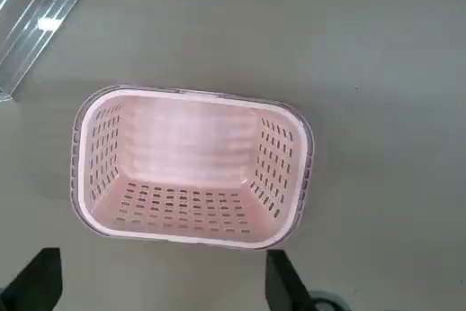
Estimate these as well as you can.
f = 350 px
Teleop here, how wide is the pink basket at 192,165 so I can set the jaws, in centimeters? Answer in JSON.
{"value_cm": 20.0}
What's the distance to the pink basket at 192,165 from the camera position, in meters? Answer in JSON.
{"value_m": 0.613}
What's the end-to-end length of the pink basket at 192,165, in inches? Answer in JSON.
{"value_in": 11.8}
